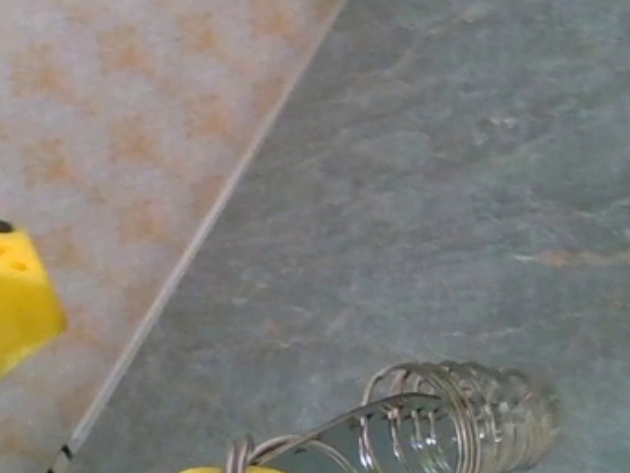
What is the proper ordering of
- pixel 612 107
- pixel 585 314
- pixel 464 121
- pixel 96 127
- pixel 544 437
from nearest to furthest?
pixel 544 437 → pixel 585 314 → pixel 612 107 → pixel 464 121 → pixel 96 127

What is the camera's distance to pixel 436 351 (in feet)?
1.54

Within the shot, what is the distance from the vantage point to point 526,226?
47.3 centimetres

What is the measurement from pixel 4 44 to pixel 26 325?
583mm

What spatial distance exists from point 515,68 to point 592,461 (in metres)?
0.30

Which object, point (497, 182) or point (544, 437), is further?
point (497, 182)

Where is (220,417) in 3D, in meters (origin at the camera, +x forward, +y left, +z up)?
(0.577, 0.077, -0.146)

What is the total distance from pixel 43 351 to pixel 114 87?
0.30 m

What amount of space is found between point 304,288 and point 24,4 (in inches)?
15.70

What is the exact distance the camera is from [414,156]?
1.907 feet

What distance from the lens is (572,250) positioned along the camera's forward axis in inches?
17.43

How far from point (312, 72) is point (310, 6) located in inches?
5.87

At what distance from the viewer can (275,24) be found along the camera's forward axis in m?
0.85

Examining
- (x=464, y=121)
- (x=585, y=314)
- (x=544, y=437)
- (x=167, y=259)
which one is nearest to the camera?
(x=544, y=437)

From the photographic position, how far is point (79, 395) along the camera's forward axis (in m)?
0.80

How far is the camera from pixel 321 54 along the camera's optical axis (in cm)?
76.9

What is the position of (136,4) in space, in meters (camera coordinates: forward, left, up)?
(0.745, 0.190, 0.247)

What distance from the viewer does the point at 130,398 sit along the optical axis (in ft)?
2.23

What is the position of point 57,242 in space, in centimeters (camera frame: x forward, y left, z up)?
(74.6, 27.7, -0.7)

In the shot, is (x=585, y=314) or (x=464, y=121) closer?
(x=585, y=314)

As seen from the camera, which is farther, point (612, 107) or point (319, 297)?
point (319, 297)

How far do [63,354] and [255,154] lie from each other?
30.9 centimetres

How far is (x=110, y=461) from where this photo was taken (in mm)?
647
